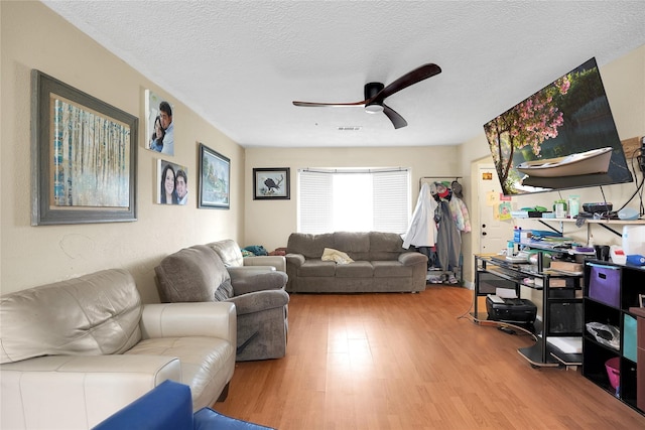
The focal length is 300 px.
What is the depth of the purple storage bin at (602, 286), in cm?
213.1
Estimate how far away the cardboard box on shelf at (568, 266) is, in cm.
252.4
